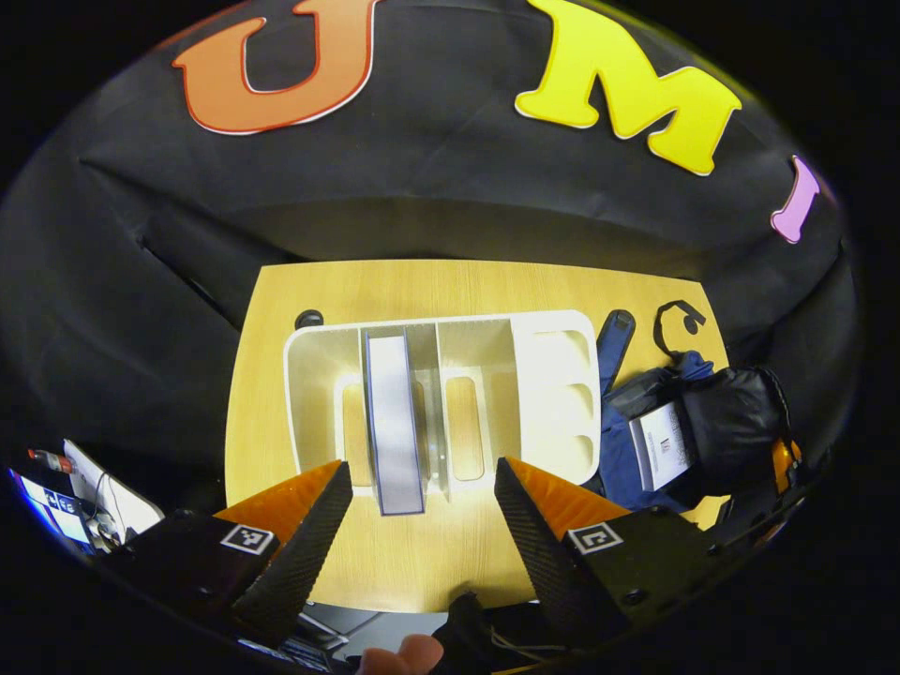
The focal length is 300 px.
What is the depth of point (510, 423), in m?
0.322
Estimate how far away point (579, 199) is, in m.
0.357
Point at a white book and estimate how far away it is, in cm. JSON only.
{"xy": [387, 359], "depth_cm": 22.6}
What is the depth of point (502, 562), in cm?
34.0
